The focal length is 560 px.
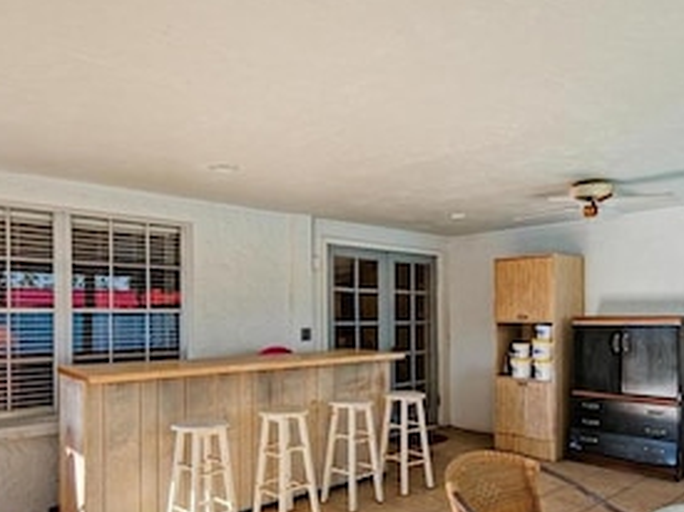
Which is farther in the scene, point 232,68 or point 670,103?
point 670,103

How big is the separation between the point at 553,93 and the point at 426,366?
462 cm

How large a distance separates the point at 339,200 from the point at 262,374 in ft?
5.29

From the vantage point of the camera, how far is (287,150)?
3319 mm

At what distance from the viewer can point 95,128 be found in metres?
2.89

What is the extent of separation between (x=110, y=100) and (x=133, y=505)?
7.72 ft

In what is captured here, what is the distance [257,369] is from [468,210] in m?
2.55

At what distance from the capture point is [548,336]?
17.8 feet

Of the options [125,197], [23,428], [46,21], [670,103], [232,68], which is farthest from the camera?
[125,197]

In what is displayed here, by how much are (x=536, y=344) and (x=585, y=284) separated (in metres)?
0.88

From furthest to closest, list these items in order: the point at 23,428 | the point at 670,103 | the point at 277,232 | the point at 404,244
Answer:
the point at 404,244, the point at 277,232, the point at 23,428, the point at 670,103

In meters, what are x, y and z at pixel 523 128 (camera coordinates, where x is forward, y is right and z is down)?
(3.00, 0.92, -0.63)

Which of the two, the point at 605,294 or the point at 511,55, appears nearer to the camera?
the point at 511,55

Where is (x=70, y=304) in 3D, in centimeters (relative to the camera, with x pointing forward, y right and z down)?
(406, -202, 39)

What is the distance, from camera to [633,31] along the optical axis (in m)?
2.00

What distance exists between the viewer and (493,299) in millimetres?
6180

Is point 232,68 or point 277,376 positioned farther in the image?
point 277,376

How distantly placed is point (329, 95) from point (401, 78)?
341 mm

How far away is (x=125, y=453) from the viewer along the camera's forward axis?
324 centimetres

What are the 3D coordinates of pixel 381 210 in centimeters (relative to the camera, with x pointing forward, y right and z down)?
(525, 35, -37)

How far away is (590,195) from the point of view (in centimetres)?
416

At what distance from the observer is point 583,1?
71.2 inches

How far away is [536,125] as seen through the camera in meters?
2.97
